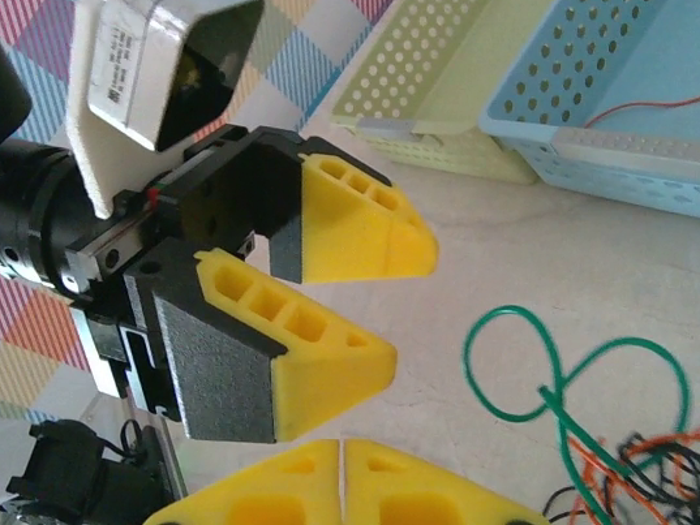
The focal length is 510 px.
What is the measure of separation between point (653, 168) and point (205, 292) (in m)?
0.215

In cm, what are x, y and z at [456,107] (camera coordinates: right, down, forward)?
(10.3, -14.9, 50.0)

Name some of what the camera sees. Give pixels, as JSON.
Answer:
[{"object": "cables", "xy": [627, 481]}]

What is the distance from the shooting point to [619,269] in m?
0.309

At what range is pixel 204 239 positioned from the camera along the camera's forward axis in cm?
17.5

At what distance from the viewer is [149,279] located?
133 mm

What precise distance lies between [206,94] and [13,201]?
84mm

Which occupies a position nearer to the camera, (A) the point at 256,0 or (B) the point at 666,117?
(A) the point at 256,0

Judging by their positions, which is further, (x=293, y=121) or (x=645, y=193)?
(x=293, y=121)

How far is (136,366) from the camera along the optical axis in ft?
0.501

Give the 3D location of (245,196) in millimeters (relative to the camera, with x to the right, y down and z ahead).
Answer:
(-41, -26, 200)

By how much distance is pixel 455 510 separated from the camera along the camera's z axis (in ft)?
0.222

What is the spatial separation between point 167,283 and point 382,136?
32.4 cm

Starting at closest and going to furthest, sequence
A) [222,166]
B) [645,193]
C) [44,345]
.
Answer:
[222,166] → [645,193] → [44,345]

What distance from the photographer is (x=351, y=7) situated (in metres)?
0.783

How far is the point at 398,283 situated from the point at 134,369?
303 mm

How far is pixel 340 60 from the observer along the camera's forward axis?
0.802 meters

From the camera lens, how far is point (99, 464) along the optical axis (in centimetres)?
47.6
